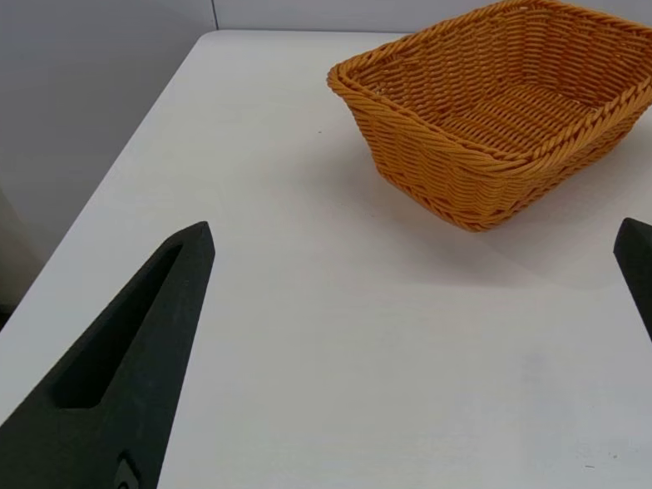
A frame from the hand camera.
(1) depth from camera for the spot at pixel x=301, y=86
Answer in cm. Answer in JSON.
Solution: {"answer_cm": 59.9}
(2) What's the distance to the spot at pixel x=507, y=483 from the camera position in cm? Answer in JSON.
Solution: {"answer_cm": 26.7}
(3) Need the farther of the spot at pixel x=315, y=117 and the spot at pixel x=614, y=420 from the camera. Answer in JSON.
Solution: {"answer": "spot at pixel x=315, y=117"}
(4) distance camera the spot at pixel x=595, y=51
Answer in cm. Answer in JSON.
Solution: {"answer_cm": 49.6}
(5) Find the distance between the spot at pixel x=476, y=180 and the camera. Answer in cm. Answer in JSON.
Solution: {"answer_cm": 35.2}
(6) Give an estimate of the distance between the spot at pixel x=338, y=388 and the spot at pixel x=301, y=86. Answer in cm. Answer in JSON.
Solution: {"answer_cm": 38.4}
(7) Range to the spot at pixel x=338, y=388 in cm? Answer in JSON.
Solution: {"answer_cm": 31.6}
